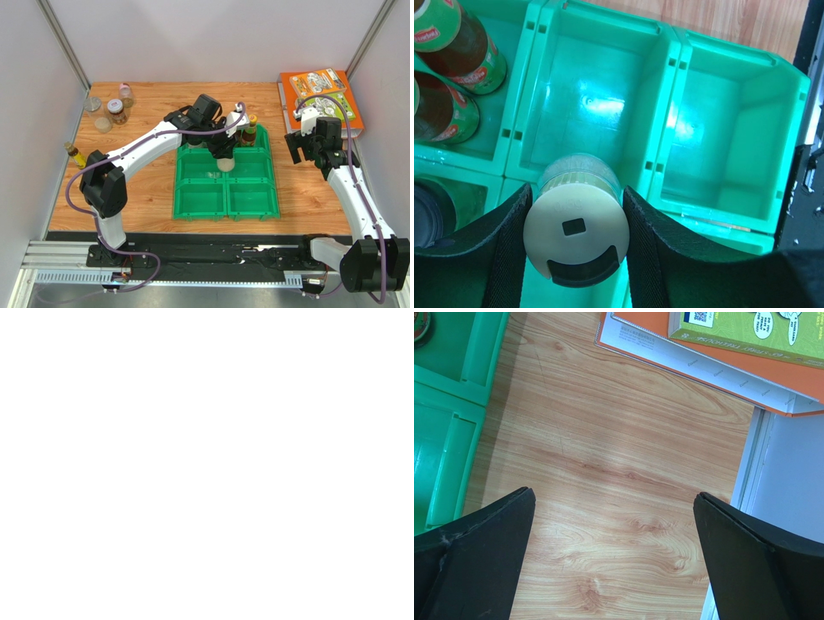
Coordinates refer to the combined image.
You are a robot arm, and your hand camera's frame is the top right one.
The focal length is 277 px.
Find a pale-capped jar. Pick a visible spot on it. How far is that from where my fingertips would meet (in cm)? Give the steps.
Where the fingertips would meet: at (577, 190), depth: about 14.9 cm
Pale-capped jar: at (577, 238), depth: about 11.4 cm
Ahead = object depth - fingertip depth = 11.4 - 14.9 = -3.5 cm
Right of the fingertips: about 0.0 cm
Down from the fingertips: about 1.5 cm
Distance = sqrt(ahead^2 + right^2 + down^2) = sqrt((-3.5)^2 + 0.0^2 + 1.5^2) = 3.8 cm
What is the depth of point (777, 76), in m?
0.27
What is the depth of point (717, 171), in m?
0.32
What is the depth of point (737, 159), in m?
0.30
